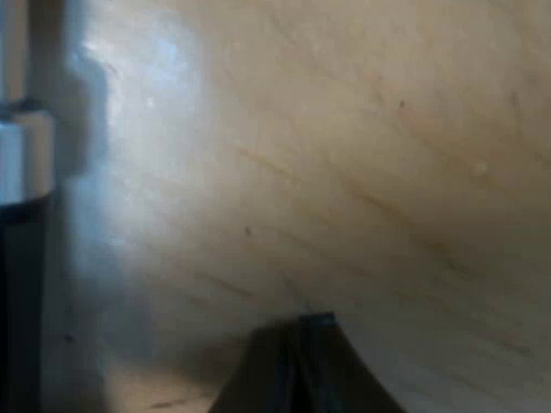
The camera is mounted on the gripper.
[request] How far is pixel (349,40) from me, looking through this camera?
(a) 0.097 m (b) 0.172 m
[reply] a
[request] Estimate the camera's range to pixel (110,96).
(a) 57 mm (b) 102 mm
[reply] b
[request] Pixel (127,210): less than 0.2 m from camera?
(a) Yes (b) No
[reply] a
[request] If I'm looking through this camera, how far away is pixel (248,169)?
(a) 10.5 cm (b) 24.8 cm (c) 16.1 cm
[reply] a
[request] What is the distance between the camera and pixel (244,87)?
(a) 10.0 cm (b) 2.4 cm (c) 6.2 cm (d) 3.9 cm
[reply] a
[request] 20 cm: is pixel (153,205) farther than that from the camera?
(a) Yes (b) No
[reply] b
